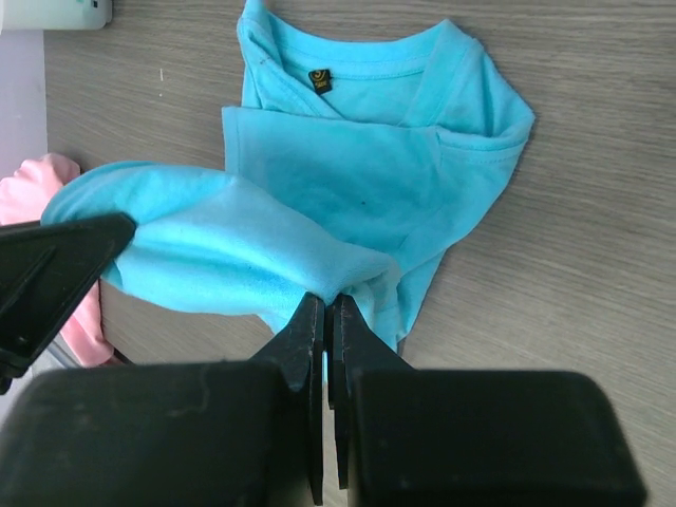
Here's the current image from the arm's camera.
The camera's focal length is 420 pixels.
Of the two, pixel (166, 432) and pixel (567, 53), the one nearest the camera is pixel (166, 432).
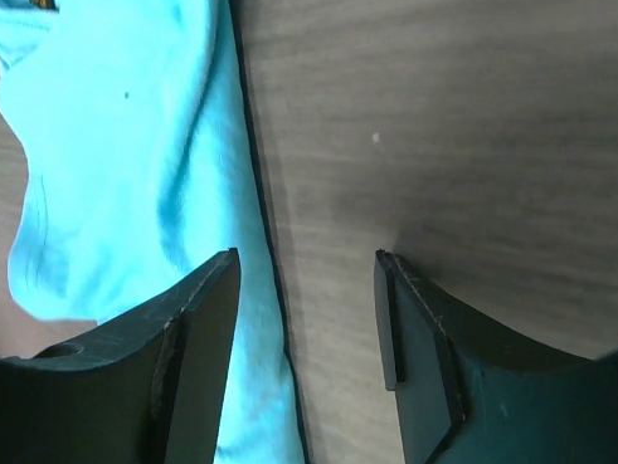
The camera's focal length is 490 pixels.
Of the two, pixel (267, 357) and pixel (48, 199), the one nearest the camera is pixel (267, 357).
